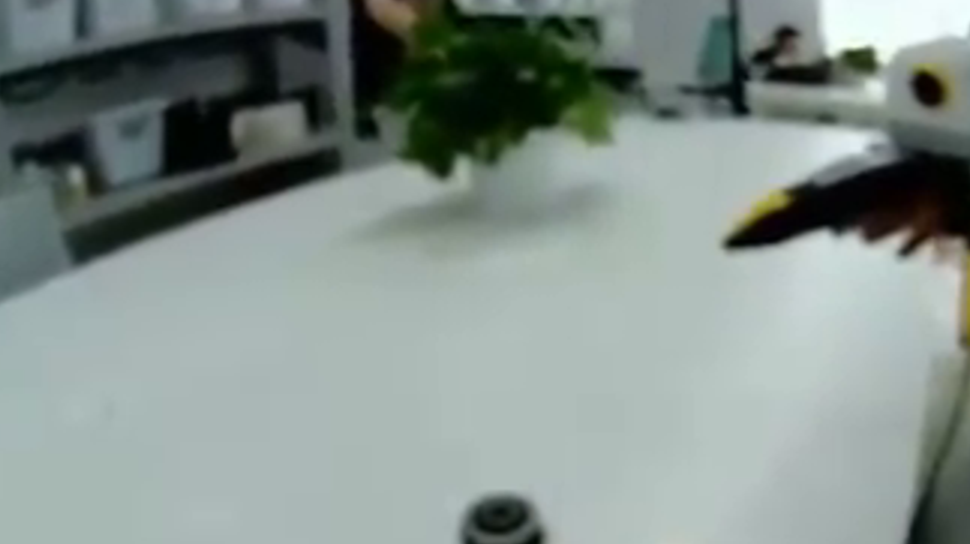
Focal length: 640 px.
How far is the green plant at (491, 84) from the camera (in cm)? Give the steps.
Real span ≈ 27.9 cm
Edge pixels: (392, 106), (589, 64)
Apparent span = √((589 - 392)² + (106 - 64)²) = 201 px
Depth = focal length × real span / apparent span = 640 × 27.9 / 201 = 88.8 cm
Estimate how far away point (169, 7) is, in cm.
170.3
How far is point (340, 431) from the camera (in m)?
0.435
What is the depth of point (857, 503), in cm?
33.6
